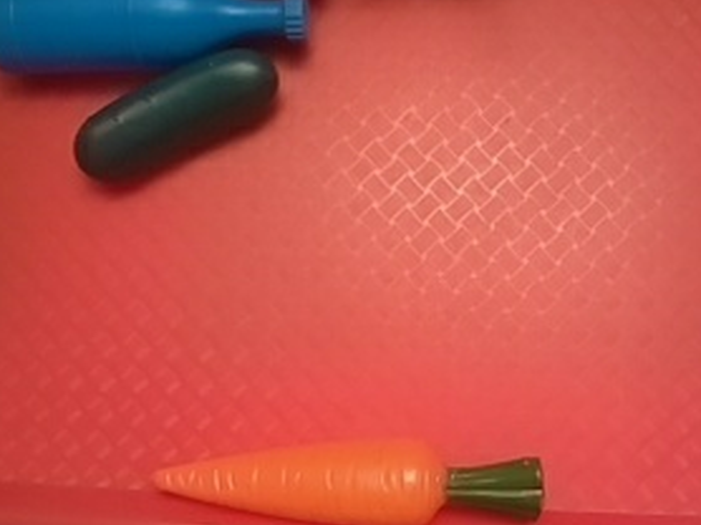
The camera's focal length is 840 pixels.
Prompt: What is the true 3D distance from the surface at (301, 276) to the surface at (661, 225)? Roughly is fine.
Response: 127 mm

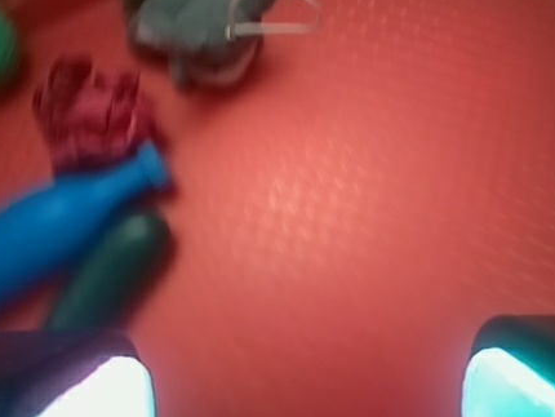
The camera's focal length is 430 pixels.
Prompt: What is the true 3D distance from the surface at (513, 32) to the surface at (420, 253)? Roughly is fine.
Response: 121 mm

